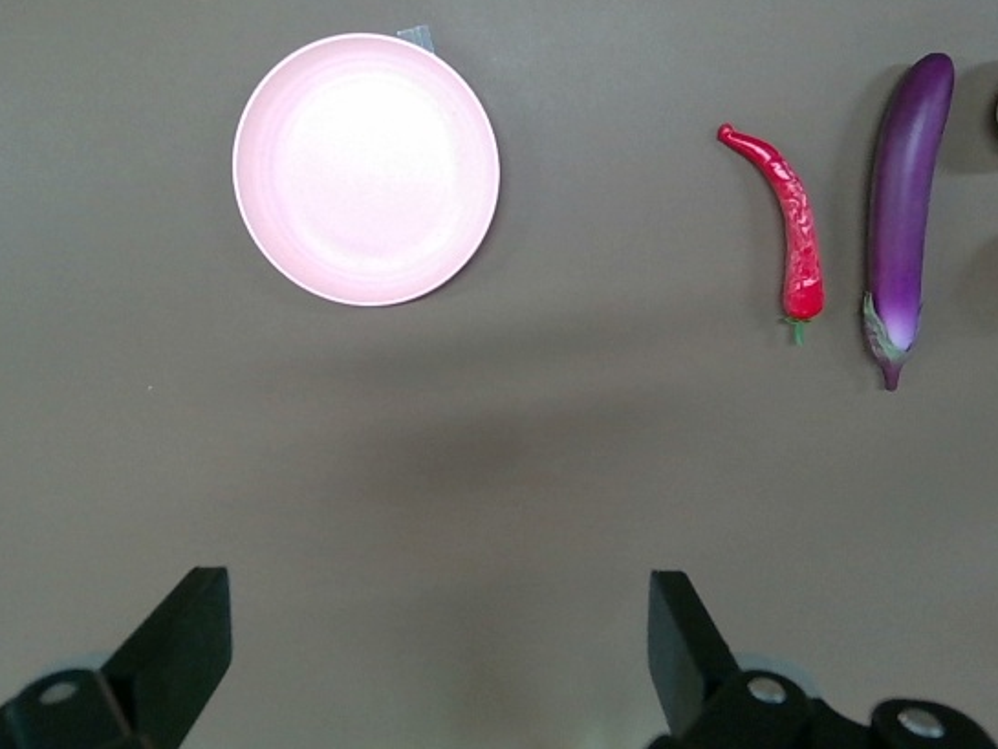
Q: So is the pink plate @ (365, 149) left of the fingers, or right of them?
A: left
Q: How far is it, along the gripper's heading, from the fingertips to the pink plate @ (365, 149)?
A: approx. 384 millimeters
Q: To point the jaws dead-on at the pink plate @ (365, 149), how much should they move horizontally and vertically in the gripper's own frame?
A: 82 millimeters to the left and 156 millimeters up
